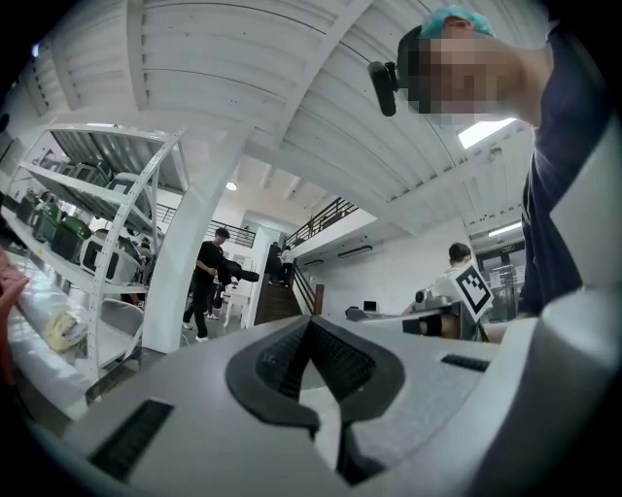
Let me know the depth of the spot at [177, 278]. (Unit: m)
Approximately 0.748 meters.

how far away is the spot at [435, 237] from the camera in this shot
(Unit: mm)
I'd say 2467 millimeters.

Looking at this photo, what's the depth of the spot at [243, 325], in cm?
Looks like 273.2 centimeters.

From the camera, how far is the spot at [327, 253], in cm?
I'd say 500.7 centimeters.

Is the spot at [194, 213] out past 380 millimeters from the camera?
Yes

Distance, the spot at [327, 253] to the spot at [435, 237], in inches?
I get 128.3 inches.

